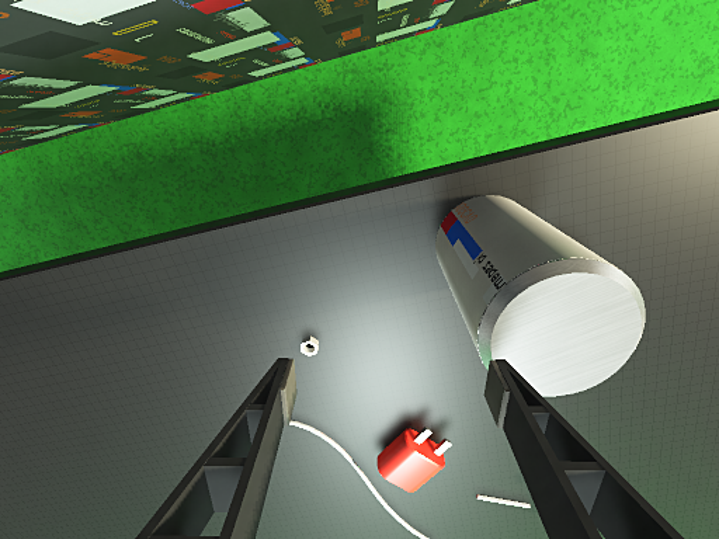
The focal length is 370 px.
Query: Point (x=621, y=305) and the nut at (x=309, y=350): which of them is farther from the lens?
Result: nut at (x=309, y=350)
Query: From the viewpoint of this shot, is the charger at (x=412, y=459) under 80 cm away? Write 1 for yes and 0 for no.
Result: 1
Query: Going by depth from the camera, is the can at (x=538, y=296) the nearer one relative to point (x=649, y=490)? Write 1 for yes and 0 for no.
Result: 1
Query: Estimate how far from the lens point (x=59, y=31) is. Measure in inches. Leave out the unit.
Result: 14.3
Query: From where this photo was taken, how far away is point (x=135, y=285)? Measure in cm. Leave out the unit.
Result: 28.4
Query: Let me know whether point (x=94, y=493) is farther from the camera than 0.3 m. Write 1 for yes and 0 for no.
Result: 1
